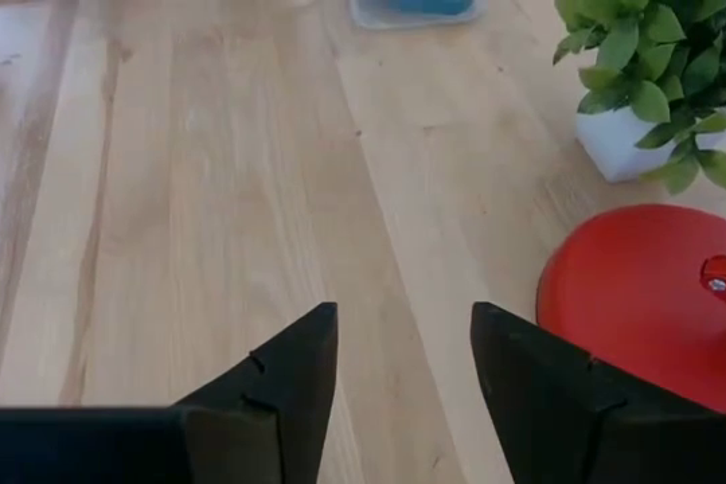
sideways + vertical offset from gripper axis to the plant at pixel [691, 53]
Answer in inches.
6.1 in to the right, then 2.7 in up
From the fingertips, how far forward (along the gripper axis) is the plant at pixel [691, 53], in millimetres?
around 140 mm
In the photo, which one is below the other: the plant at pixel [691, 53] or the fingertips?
the fingertips
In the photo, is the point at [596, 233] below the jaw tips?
no
